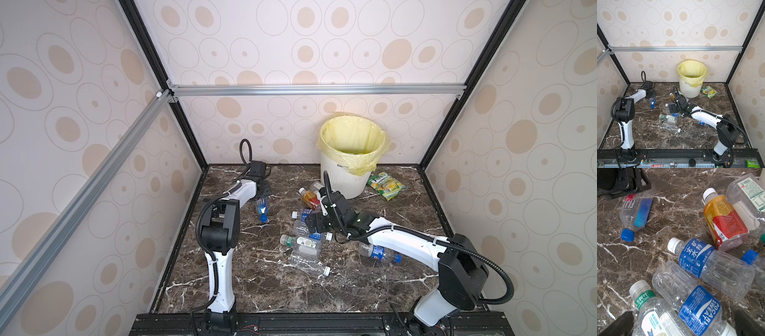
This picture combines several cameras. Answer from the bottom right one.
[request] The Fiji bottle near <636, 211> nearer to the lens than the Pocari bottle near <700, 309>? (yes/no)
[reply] No.
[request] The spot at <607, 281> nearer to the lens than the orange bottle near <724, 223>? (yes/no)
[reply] No.
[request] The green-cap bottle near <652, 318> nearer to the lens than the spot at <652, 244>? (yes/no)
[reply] Yes.
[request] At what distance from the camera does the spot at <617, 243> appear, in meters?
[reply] Roughly 0.326 m.
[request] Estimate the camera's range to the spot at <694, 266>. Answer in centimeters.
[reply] Roughly 18.7 cm.
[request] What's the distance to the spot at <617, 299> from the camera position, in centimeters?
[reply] Roughly 27.0 cm.
